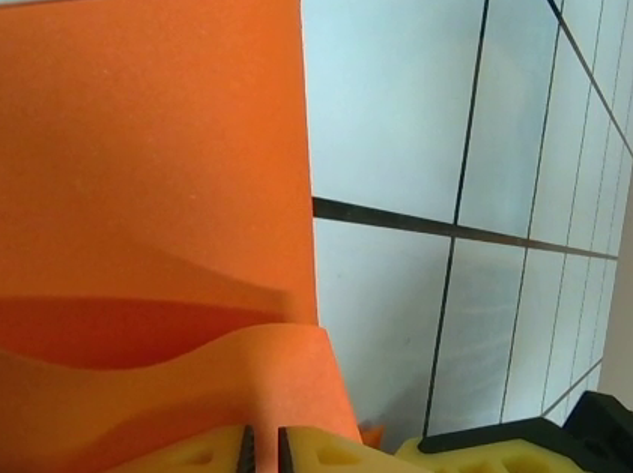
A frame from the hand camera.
(1) depth of pixel <617, 244>
Report lengths in millimeters. Format: JSON
Solution: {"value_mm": 582}
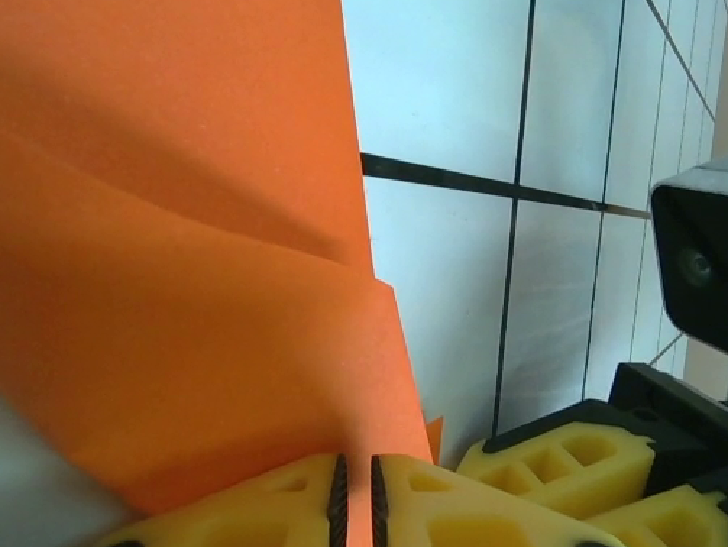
(2) depth of pixel <132, 348>
Report lengths in millimeters. Format: JSON
Solution: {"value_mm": 67}
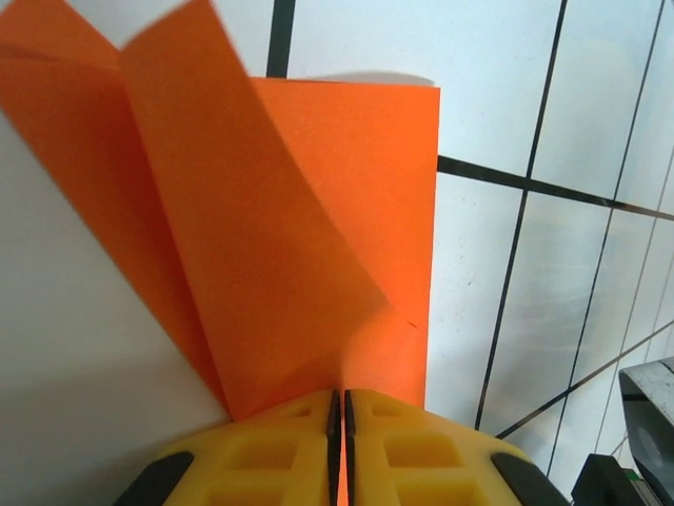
(3) depth of pixel <449, 335>
Report lengths in millimeters. Format: JSON
Solution: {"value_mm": 124}
